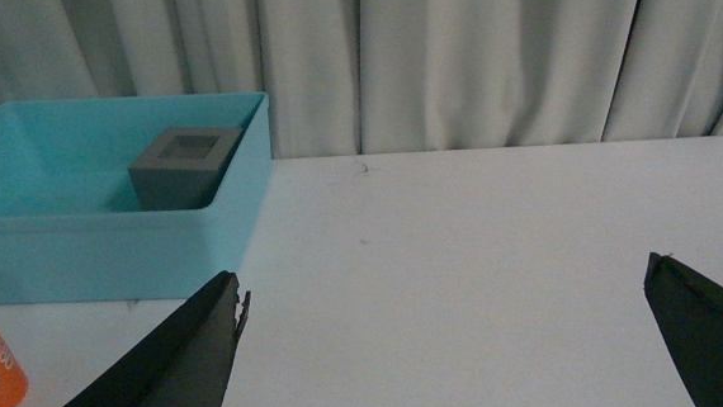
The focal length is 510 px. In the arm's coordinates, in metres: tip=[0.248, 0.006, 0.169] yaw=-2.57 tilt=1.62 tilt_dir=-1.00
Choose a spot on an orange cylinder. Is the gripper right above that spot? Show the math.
Orange cylinder: at (1, 383)
Spot straight below the gripper: below the picture
Error right in the picture: about -0.281 m
Error up in the picture: about 0.158 m
Picture right, in the arm's axes = (cos(yaw), sin(yaw)) = (cos(-2.57), sin(-2.57)) = (-0.841, -0.541)
Picture up, in the arm's axes = (-sin(yaw), cos(yaw)) = (0.541, -0.841)
Move = error right * picture right + error up * picture up = -0.281 * (-0.841, -0.541) + 0.158 * (0.541, -0.841) = (0.322, 0.019) m
Target = tip + move = (0.248, 0.006) + (0.322, 0.019) = (0.570, 0.025) m
Length of the move = sqrt(0.322^2 + 0.019^2) = 0.323 m
Lined up (within 0.02 m)? 0.323 >= 0.02, so no
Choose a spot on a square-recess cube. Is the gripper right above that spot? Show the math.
Square-recess cube: at (179, 171)
Spot straight below the gripper: below the picture
Error right in the picture: about -0.209 m
Error up in the picture: about 0.346 m
Picture right, in the arm's axes = (cos(yaw), sin(yaw)) = (cos(-2.57), sin(-2.57)) = (-0.841, -0.541)
Picture up, in the arm's axes = (-sin(yaw), cos(yaw)) = (0.541, -0.841)
Move = error right * picture right + error up * picture up = -0.209 * (-0.841, -0.541) + 0.346 * (0.541, -0.841) = (0.363, -0.178) m
Target = tip + move = (0.248, 0.006) + (0.363, -0.178) = (0.611, -0.172) m
Length of the move = sqrt(0.363^2 + (-0.178)^2) = 0.404 m
Lined up (within 0.02 m)? 0.404 >= 0.02, so no
